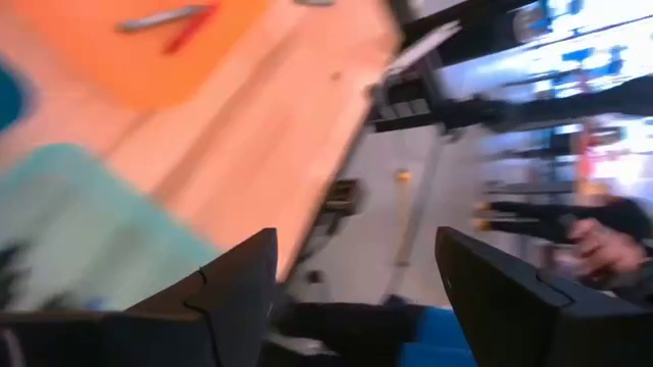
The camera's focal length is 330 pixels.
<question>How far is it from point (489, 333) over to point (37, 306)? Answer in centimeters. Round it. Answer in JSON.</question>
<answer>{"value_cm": 29}</answer>
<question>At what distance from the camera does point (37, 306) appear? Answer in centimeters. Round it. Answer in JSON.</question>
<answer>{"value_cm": 23}</answer>
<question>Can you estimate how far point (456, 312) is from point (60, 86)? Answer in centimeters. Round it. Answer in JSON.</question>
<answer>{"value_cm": 30}</answer>
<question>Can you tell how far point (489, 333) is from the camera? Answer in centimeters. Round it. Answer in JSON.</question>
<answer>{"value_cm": 8}</answer>
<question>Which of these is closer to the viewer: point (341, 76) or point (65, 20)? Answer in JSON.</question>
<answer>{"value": "point (65, 20)"}</answer>
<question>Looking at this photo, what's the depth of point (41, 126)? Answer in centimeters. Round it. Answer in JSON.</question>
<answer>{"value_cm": 23}</answer>
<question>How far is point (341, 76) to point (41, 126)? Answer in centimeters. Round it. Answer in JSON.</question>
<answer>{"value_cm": 39}</answer>
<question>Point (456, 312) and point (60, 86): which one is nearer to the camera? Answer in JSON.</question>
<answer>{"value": "point (456, 312)"}</answer>
